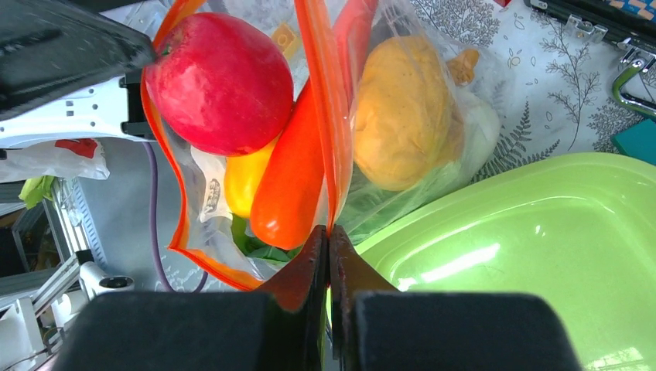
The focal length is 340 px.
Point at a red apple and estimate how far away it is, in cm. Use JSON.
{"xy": [220, 86], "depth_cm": 16.4}
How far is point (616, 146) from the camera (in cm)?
26.7
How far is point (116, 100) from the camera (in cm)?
33.8
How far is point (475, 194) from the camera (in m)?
0.28
